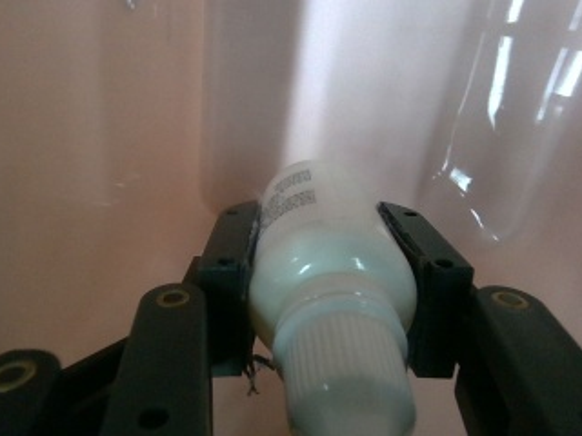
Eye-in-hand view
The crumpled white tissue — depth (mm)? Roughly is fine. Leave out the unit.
not in view
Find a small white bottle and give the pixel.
[330, 264]
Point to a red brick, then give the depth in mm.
not visible
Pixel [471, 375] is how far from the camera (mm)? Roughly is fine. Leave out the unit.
72
